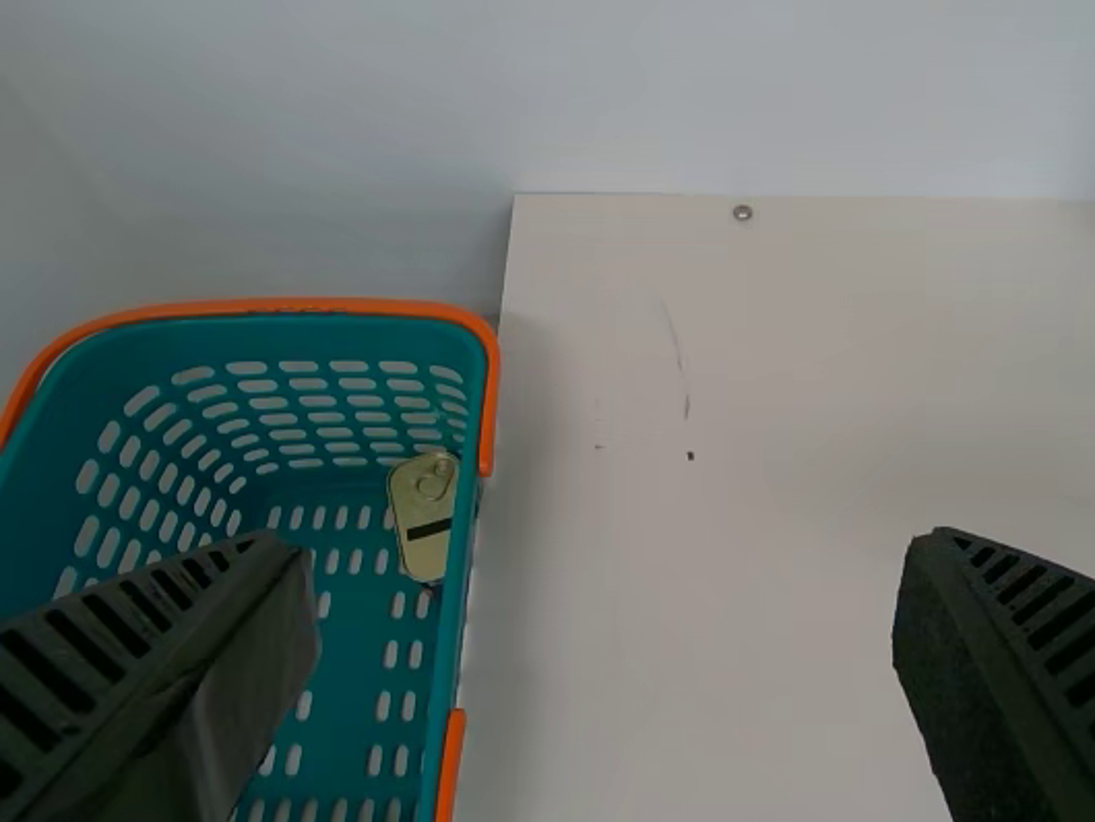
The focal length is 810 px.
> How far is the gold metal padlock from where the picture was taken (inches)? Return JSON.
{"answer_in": 23.4}
